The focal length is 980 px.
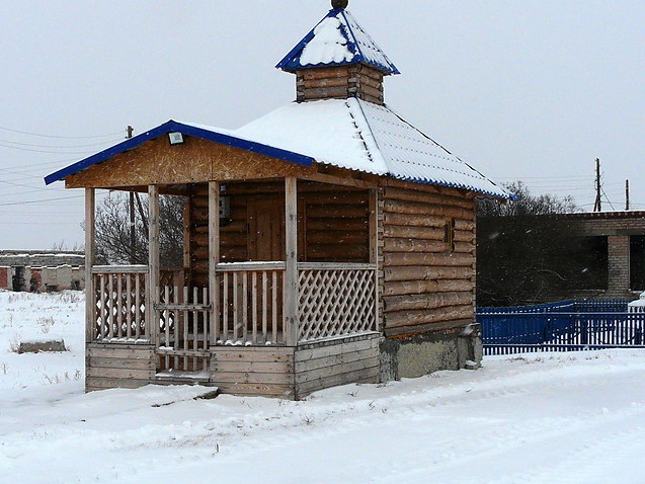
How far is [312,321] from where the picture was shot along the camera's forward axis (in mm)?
13081

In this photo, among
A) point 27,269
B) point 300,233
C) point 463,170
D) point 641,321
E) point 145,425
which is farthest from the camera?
point 27,269

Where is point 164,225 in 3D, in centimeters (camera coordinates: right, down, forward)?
(-532, -56, 3287)

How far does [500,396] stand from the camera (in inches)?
544

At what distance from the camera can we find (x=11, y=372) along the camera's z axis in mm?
16858

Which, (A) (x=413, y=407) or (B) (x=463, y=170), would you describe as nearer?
(A) (x=413, y=407)

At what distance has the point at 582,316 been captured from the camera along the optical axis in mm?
23228

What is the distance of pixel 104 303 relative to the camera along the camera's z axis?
45.1 ft

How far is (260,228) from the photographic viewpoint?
15429 mm

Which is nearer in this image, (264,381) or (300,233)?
(264,381)

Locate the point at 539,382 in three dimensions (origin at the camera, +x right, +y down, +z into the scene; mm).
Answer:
(3426, 2215, 15626)

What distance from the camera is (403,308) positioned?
15.5 meters

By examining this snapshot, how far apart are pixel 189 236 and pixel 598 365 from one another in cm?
802

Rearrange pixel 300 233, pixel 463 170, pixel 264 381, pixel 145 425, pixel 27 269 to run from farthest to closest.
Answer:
pixel 27 269 → pixel 463 170 → pixel 300 233 → pixel 264 381 → pixel 145 425

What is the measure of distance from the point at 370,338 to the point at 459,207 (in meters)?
4.43

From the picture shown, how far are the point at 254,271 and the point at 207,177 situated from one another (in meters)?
1.39

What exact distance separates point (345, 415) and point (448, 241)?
638cm

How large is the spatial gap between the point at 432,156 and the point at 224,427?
7930mm

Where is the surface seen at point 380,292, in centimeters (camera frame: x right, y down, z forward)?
(86, 75, 1471)

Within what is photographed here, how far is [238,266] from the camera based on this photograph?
41.4 feet

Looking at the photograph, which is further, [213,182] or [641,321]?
[641,321]

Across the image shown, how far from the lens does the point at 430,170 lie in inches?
631

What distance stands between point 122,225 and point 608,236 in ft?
64.3
